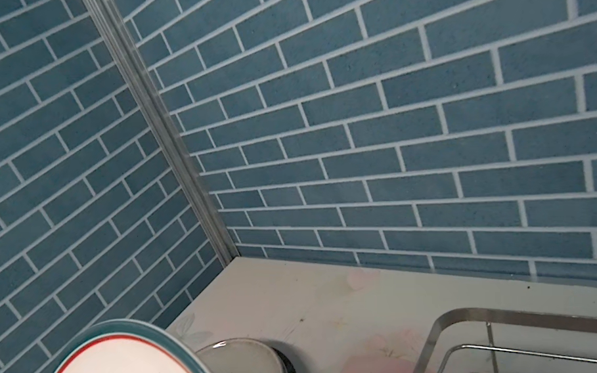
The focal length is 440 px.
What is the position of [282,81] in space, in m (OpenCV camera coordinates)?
(-0.029, -0.135, 0.670)

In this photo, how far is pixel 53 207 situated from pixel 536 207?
688 mm

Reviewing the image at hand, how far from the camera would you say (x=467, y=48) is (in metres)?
0.524

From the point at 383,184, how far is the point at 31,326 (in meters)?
0.592

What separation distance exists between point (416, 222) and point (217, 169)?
38.0cm

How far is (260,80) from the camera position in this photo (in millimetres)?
691

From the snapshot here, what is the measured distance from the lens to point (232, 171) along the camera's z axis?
83.3 centimetres

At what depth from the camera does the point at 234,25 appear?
0.667 metres

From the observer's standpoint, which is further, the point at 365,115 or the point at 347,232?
the point at 347,232

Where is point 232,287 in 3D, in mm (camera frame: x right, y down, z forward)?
(-126, 181, 816)

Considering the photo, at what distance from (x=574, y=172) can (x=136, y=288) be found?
67.6 centimetres

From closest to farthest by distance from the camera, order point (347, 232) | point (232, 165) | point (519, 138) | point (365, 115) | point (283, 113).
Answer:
1. point (519, 138)
2. point (365, 115)
3. point (283, 113)
4. point (347, 232)
5. point (232, 165)

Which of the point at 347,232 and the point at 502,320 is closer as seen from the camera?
the point at 502,320

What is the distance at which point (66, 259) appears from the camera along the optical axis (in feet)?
2.302

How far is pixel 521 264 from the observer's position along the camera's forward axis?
609 mm

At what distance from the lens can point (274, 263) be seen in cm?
83.6

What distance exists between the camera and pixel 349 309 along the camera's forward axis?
64.1cm

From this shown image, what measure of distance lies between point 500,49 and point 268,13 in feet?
0.914

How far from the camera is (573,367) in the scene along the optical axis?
45.7 cm

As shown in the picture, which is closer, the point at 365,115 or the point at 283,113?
the point at 365,115

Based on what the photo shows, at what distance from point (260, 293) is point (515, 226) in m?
0.386

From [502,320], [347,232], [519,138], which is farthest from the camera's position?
[347,232]

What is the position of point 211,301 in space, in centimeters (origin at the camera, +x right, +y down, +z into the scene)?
(-16.5, 20.3, 80.0)
